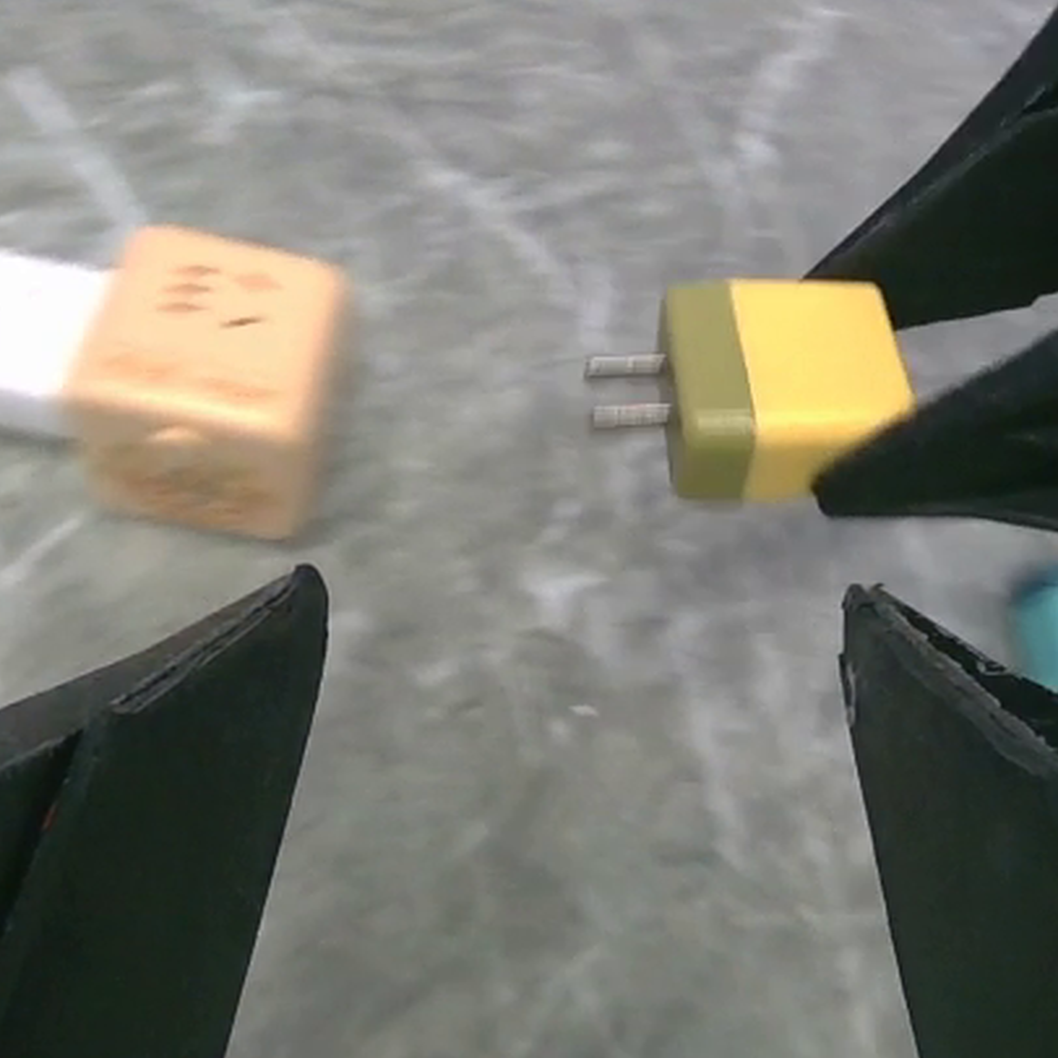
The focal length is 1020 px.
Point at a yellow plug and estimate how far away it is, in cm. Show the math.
Location: (783, 392)
Edges: (739, 279), (761, 499)
Size in pixels = √((761 − 739)² + (499 − 279)²) = 221 px
True size ≈ 4.5 cm
Distance = focal length × true size ÷ size in pixels = 1020 × 4.5 ÷ 221 = 20.8 cm
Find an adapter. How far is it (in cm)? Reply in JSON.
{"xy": [212, 373], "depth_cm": 24.1}
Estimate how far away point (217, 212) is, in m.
0.340
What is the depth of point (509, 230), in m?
0.382
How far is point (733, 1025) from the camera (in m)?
0.263
